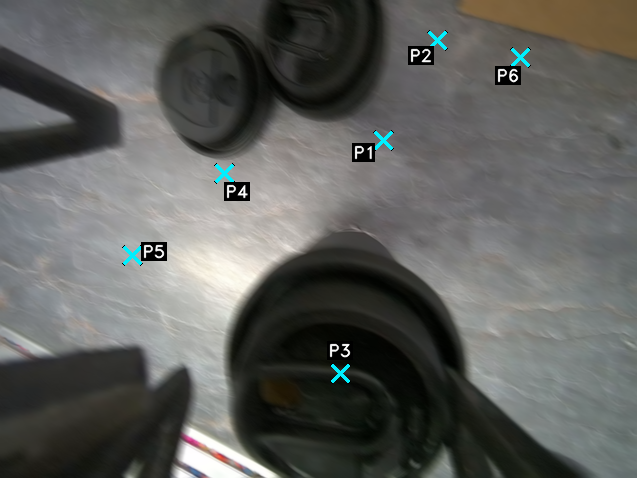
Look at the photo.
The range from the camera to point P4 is 225 mm.
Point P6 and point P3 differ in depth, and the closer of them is point P3.
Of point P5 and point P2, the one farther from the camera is point P5.
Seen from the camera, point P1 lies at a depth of 206 mm.
